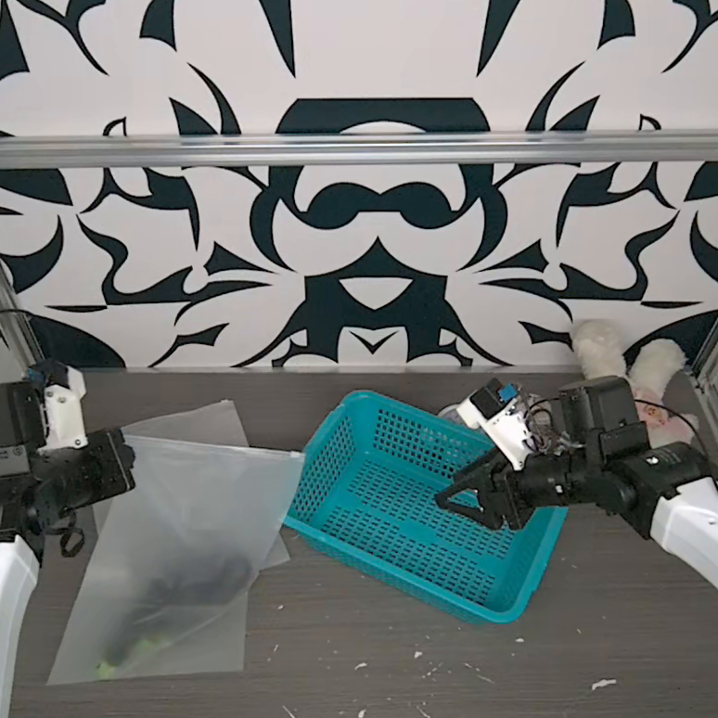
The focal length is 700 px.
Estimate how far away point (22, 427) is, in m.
0.587
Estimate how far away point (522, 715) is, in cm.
86.5
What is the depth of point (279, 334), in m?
1.210
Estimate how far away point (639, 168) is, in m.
0.984
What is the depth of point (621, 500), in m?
0.601
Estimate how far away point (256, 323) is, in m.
1.187
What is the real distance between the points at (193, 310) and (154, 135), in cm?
29.8
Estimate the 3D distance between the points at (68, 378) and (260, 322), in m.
0.521
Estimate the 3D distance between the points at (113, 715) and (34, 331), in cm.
66.2
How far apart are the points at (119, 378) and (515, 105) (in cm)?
76.8
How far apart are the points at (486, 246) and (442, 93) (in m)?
0.252
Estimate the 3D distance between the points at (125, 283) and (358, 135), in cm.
43.9
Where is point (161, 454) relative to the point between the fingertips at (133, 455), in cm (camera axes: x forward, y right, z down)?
1.6, 2.8, -0.1
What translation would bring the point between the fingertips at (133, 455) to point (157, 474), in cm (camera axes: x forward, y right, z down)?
3.8, 1.7, 2.3
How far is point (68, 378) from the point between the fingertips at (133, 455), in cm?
11.9
